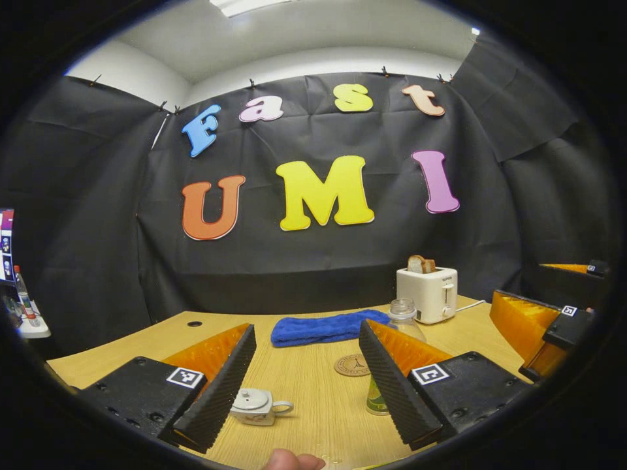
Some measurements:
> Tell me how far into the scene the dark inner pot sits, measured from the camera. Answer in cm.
I can't see the dark inner pot here.
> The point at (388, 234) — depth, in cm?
approx. 70.7 centimetres
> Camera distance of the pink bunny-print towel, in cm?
This photo doesn't show any pink bunny-print towel.
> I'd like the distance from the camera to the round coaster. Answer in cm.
approx. 32.9 centimetres
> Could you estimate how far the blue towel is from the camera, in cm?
approx. 48.5 centimetres
